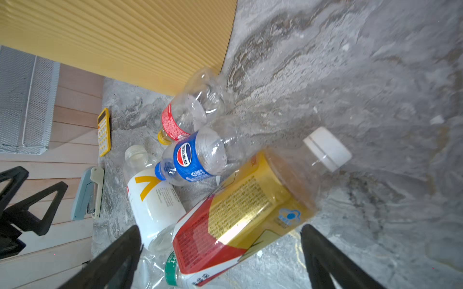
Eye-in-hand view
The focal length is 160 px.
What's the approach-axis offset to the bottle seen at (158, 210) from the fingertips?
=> around 9.5 cm
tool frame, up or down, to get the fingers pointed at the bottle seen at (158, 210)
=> down
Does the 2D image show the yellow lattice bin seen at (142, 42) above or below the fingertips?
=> above
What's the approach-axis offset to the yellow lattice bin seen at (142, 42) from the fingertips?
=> around 12.7 cm
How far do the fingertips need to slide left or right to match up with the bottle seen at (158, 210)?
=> left 8.1 cm
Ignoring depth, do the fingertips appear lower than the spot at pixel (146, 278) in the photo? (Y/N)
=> N
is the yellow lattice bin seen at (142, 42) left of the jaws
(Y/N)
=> Y
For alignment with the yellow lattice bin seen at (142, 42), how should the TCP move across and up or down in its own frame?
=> left 7.5 cm, then up 9.8 cm
